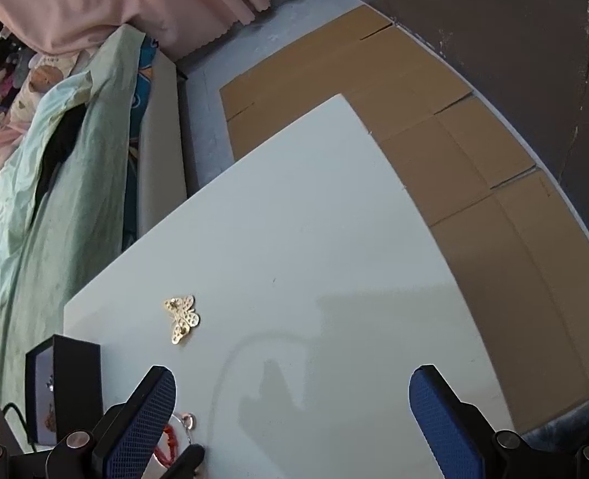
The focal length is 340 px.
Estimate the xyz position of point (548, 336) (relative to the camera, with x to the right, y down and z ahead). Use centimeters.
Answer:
(43.5, 14.8, 43.5)

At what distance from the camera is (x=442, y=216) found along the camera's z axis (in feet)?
2.033

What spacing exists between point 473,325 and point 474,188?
55.1 centimetres

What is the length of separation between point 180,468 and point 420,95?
0.876 metres

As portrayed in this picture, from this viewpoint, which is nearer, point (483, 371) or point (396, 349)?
point (483, 371)

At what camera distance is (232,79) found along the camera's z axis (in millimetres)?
1227

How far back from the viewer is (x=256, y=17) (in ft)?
4.610

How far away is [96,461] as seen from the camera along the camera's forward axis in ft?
0.186

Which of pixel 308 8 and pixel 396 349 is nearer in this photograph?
pixel 396 349

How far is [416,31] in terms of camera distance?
80.6cm

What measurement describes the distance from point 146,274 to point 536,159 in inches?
28.51

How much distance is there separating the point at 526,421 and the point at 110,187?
891mm

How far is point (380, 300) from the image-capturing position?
0.182 metres

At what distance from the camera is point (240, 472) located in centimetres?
18.2

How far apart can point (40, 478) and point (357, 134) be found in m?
0.253

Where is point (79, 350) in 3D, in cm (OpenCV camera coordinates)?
(-22.2, 10.8, 28.2)

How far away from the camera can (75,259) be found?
459 mm

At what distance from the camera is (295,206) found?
9.43 inches

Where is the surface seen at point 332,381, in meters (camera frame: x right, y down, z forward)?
(0.022, 0.080, 0.179)

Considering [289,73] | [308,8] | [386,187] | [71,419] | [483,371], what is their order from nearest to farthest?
[483,371] < [386,187] < [71,419] < [289,73] < [308,8]

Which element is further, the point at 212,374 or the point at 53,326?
the point at 53,326

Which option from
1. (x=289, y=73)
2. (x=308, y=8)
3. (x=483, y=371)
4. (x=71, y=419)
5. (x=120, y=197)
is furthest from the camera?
(x=308, y=8)

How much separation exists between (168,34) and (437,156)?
1296 millimetres
